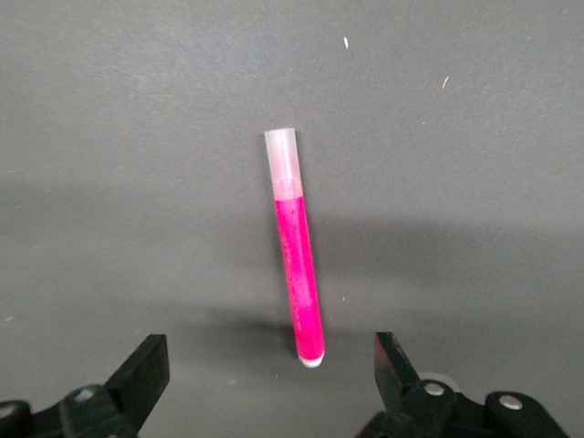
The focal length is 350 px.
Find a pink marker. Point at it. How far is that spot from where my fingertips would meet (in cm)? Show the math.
Where the fingertips would meet: pixel (272, 356), depth ~ 16.4 cm
Pink marker: pixel (280, 140), depth ~ 18.0 cm
Forward = object depth - fingertip depth = 18.0 - 16.4 = 1.6 cm
Right of the fingertips ~ 0.3 cm
Down from the fingertips ~ -10.4 cm
Total distance = sqrt(forward**2 + right**2 + down**2) = sqrt(1.6**2 + 0.3**2 + (-10.4)**2) = 10.5 cm
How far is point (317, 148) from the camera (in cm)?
18.8
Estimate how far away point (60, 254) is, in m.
0.201
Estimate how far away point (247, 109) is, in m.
0.184
